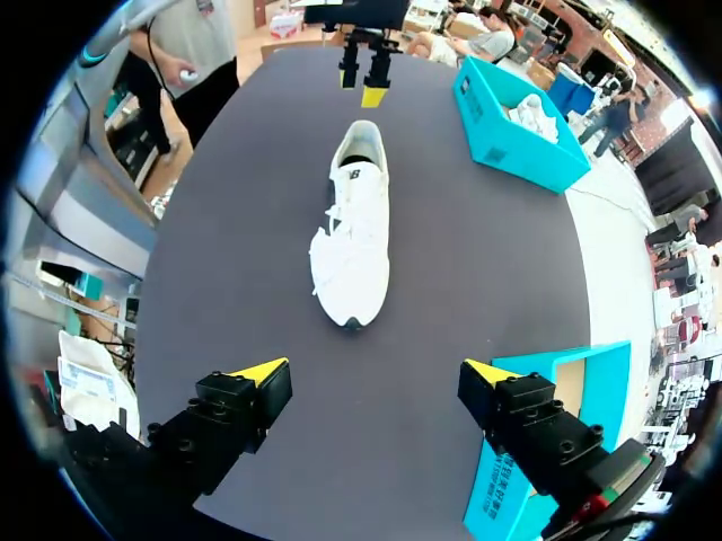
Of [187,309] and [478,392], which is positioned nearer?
[478,392]

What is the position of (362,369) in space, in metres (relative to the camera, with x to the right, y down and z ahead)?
(-0.020, 0.129, 0.316)

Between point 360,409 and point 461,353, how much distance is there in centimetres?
17.5

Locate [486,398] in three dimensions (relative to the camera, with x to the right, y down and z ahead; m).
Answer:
(0.045, 0.050, 0.081)

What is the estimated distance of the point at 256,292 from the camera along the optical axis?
0.32m

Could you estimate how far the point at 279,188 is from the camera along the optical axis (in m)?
0.37

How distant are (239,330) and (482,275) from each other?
1.309ft

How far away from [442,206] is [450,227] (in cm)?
4.2

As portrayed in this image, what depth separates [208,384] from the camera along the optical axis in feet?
0.21

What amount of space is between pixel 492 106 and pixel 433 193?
9.48 inches

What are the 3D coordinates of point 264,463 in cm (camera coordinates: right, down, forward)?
(-17.3, 28.9, 25.1)

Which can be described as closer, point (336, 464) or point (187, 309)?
point (336, 464)

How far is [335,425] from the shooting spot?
0.29m

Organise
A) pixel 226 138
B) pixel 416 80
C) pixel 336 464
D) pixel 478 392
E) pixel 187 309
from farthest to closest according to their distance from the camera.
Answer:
pixel 416 80
pixel 226 138
pixel 187 309
pixel 336 464
pixel 478 392

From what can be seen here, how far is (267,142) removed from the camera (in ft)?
1.30

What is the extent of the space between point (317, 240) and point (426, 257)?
0.17m

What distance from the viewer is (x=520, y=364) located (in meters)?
0.28

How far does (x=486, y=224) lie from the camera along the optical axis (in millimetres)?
410

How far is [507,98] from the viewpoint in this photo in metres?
0.53

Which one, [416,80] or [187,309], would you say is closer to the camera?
[187,309]

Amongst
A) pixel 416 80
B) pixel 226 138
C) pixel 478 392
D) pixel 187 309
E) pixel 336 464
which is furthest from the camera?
pixel 416 80

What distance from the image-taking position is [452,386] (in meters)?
0.33

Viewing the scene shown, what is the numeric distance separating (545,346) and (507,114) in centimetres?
69.0
